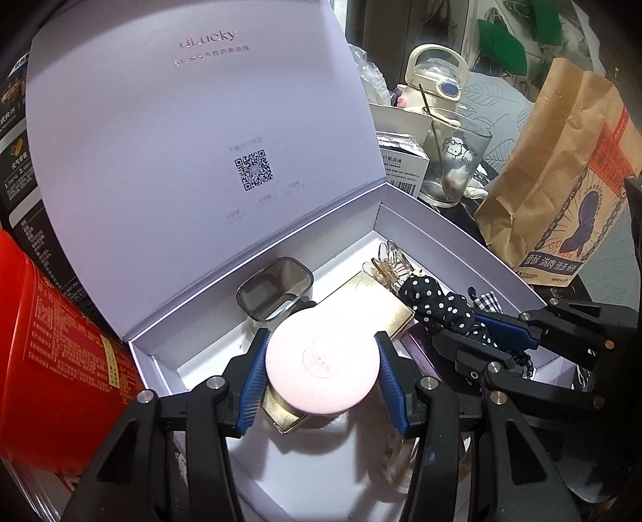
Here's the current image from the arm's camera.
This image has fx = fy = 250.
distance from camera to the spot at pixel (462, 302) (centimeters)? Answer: 13.2
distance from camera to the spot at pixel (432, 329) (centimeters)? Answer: 13.7
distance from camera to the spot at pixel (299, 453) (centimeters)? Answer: 11.9
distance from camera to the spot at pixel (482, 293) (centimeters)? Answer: 17.1
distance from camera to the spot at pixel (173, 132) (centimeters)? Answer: 8.9
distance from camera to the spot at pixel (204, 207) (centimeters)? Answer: 11.2
